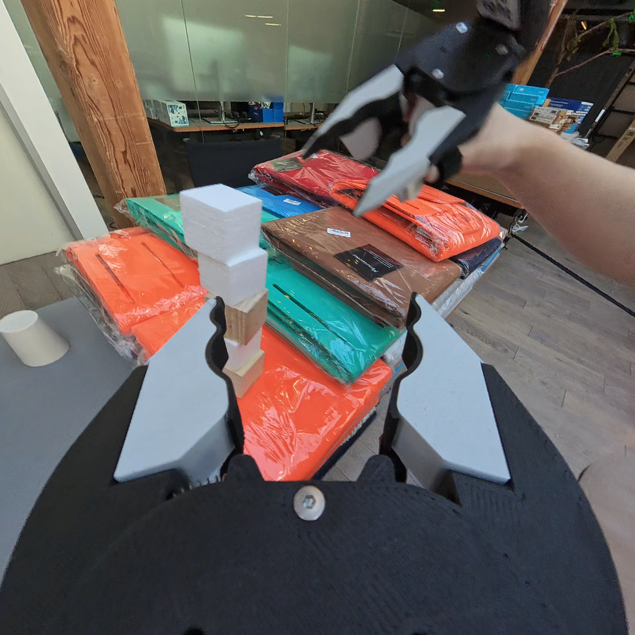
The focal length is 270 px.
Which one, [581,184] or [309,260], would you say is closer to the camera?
[581,184]

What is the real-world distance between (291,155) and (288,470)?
38.64 inches

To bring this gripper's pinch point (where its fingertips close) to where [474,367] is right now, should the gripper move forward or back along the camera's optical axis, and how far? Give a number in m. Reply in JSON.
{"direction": "back", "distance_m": 0.068}

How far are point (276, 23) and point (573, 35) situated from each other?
157.31 inches

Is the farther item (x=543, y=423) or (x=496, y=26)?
(x=543, y=423)

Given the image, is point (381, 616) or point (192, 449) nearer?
point (381, 616)

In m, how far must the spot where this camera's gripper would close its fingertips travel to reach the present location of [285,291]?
0.32

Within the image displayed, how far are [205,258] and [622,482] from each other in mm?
429

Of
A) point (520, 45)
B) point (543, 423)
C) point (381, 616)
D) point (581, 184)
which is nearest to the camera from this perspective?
point (381, 616)

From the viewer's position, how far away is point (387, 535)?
46 mm

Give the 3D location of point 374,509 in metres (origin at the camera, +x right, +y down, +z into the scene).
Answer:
(0.010, 0.035, 0.049)

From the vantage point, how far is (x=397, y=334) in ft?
1.53

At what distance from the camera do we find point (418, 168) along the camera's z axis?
0.653 ft

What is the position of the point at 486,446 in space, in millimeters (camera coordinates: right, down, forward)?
(40, 31, 63)

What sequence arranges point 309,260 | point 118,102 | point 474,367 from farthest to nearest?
1. point 118,102
2. point 309,260
3. point 474,367

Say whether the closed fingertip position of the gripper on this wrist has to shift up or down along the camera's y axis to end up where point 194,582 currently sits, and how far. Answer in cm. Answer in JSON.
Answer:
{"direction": "down", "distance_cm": 5.5}

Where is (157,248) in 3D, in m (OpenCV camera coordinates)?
(-0.353, -0.153, 0.589)

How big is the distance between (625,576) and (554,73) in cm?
545.8

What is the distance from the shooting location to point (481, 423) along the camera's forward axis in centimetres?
6.8

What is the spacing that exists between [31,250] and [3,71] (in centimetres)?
104.6

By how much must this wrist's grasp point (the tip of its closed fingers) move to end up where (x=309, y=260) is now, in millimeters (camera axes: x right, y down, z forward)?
(-14, -89, 335)

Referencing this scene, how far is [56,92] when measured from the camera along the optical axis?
1.80 meters

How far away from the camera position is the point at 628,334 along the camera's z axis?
2074 mm

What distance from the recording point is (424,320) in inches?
4.21

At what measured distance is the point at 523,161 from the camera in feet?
0.82

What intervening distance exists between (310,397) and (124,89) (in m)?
1.11

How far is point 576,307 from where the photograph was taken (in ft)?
7.47
